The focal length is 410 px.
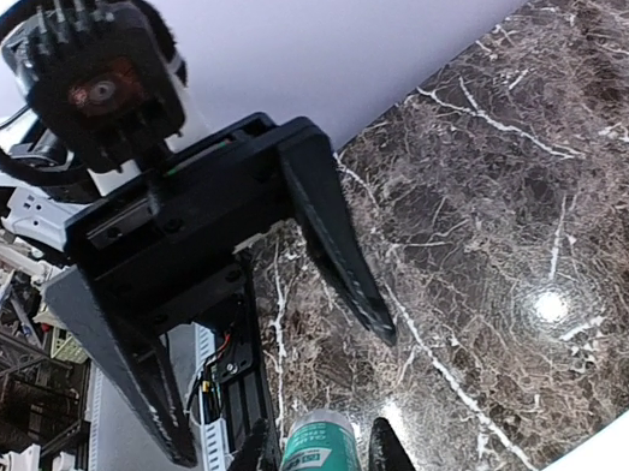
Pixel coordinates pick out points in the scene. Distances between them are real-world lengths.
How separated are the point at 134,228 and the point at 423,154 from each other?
407 mm

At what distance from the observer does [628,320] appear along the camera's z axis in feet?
0.82

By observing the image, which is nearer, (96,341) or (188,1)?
(96,341)

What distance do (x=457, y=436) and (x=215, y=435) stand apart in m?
0.31

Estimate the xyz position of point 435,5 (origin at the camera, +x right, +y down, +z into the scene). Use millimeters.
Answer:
(181, -343, 531)

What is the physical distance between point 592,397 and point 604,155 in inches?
8.87

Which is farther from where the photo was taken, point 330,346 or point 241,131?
point 330,346

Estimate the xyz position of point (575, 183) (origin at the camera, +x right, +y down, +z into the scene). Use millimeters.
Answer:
(247, -48, 335)

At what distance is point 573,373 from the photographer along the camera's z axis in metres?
0.26

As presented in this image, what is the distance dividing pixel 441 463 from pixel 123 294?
0.916ft

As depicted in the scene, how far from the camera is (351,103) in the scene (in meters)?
0.61

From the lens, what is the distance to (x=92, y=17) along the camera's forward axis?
0.251 feet

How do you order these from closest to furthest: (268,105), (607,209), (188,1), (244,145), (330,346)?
(244,145)
(607,209)
(330,346)
(188,1)
(268,105)

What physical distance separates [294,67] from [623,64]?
1.430 ft

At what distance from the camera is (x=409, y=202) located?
467 mm

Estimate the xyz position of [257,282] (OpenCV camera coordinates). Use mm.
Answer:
(-80, 67, 576)

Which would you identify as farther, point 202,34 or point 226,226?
point 202,34

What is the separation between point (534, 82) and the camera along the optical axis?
42.5 cm

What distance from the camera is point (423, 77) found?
1.986 ft

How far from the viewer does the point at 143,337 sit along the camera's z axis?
15.7cm

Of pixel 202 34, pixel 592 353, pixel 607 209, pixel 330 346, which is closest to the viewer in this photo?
pixel 592 353

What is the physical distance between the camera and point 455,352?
34.0 cm

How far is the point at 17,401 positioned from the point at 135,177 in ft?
9.64
